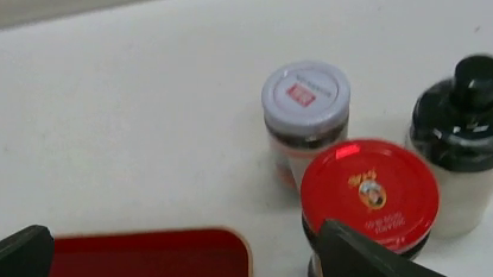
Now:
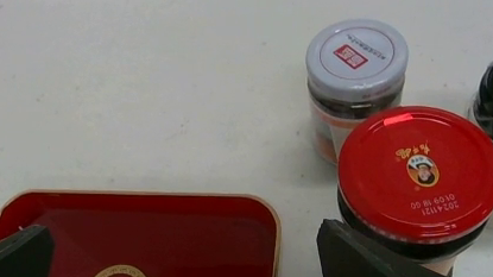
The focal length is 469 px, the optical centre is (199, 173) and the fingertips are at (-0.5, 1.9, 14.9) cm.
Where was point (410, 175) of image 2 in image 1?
[362, 200]
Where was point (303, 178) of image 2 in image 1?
[268, 207]
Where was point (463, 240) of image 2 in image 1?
[412, 251]
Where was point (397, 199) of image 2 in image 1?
[353, 220]
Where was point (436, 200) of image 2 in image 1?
[386, 218]
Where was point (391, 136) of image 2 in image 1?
[343, 166]
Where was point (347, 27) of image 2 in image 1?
[295, 69]
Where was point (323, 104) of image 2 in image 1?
[281, 138]
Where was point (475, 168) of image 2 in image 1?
[415, 188]
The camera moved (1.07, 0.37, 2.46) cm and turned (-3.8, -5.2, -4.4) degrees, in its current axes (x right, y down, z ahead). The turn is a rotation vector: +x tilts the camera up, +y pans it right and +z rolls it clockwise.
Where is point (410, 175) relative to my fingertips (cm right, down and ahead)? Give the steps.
Same point in image 1: (362, 200)
Lens distortion: small
Corrected for the turn = (362, 200) rotated by (3.8, 5.2, 4.4) degrees = (409, 184)
Parallax in y = 184 - 175 = 9 px, too small to triangulate
Estimated depth ~ 19.3 cm
Right of the camera = (x - centre x) * depth / focal length = (410 - 199) * 19.3 / 469 = 8.7 cm
Down from the camera = (y - centre y) * depth / focal length = (175 - 173) * 19.3 / 469 = 0.1 cm
Offset = (right, down, depth) - fingertips = (8.7, 0.1, 19.3) - (-0.5, 1.9, 14.9) = (9.2, -1.8, 4.4) cm
If I closed now, would that point be between the fingertips? no
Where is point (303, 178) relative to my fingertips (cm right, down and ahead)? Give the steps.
Same point in image 1: (268, 207)
Lens distortion: small
Corrected for the turn = (268, 207) rotated by (3.8, 5.2, 4.4) degrees = (310, 183)
Parallax in x = 310 - 303 = 7 px, too small to triangulate
Estimated depth ~ 36.0 cm
Right of the camera = (x - centre x) * depth / focal length = (303 - 199) * 36.0 / 469 = 8.0 cm
Down from the camera = (y - centre y) * depth / focal length = (178 - 173) * 36.0 / 469 = 0.4 cm
Offset = (right, down, depth) - fingertips = (8.0, 0.4, 36.0) - (-0.5, 1.9, 14.9) = (8.5, -1.5, 21.1) cm
If I closed now, would that point be between the fingertips? no
